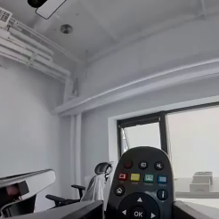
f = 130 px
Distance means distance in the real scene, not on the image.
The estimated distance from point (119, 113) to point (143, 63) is 3 ft.
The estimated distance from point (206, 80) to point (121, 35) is 6 ft.
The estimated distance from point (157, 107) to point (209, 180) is 4 ft.
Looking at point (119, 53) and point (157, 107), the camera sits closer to point (157, 107).
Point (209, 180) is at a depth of 3 ft.
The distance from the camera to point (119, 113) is 7 ft.
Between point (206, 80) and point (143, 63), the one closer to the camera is point (206, 80).
